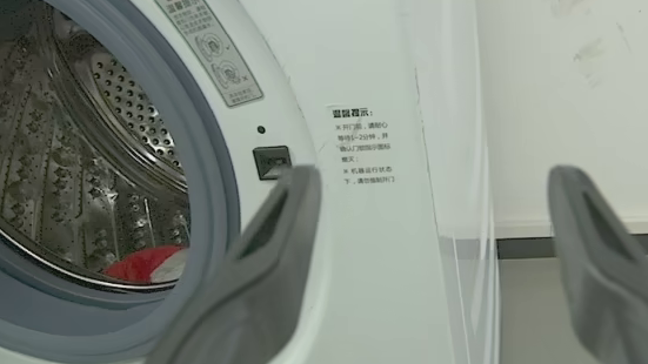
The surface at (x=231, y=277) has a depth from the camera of 3.4 in.
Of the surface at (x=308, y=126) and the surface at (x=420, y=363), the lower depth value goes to the surface at (x=308, y=126).
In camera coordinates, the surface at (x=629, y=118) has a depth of 34.1 in.
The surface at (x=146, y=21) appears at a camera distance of 14.1 in.
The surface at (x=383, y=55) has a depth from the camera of 11.9 in.
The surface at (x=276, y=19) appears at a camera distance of 12.2 in.
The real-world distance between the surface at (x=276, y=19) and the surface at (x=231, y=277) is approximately 9.7 in.
